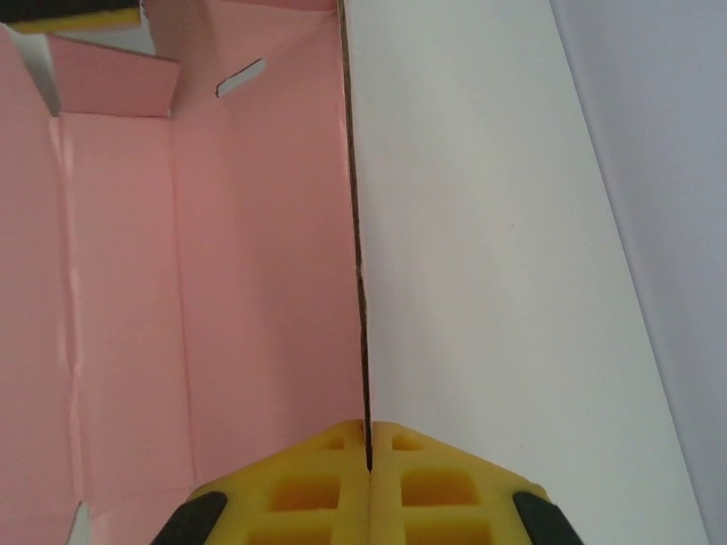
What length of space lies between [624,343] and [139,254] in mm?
406

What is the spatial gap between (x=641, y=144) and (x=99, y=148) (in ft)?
1.596

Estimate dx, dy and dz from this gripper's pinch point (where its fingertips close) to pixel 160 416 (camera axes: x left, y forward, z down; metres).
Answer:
(0.084, 0.085, 0.023)

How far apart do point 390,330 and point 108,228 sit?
5.92 inches

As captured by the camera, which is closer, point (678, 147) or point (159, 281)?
point (159, 281)

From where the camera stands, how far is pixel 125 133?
190mm

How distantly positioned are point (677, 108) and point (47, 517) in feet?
1.811

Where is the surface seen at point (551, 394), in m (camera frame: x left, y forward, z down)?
(-0.139, 0.330, 0.091)

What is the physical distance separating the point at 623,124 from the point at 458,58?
0.233m

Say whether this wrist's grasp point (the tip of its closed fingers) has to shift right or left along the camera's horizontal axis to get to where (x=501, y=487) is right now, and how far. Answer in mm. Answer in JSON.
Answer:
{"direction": "right", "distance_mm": 19}

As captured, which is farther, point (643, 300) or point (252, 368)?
point (643, 300)

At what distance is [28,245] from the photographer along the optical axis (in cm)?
16.7

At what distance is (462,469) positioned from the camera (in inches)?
2.77

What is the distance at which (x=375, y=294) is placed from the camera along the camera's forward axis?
25.5 cm

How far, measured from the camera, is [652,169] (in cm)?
45.1

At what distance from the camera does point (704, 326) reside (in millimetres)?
444

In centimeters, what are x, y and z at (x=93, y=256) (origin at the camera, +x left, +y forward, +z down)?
(11.0, 17.8, -0.7)

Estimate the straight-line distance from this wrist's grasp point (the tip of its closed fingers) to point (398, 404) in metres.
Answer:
0.162

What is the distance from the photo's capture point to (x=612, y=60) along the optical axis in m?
0.458

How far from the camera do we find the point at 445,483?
0.071 m

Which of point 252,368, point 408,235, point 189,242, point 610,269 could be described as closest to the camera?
point 252,368

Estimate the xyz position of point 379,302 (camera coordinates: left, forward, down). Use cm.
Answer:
(-0.8, 25.6, 1.7)

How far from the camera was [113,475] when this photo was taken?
16.8cm

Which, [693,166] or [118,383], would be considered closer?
[118,383]

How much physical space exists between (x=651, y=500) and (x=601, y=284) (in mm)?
192

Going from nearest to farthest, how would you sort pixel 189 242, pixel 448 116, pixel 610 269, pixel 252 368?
pixel 252 368, pixel 189 242, pixel 448 116, pixel 610 269

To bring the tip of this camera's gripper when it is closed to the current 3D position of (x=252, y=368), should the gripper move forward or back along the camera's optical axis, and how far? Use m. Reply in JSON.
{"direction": "forward", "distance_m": 0.064}
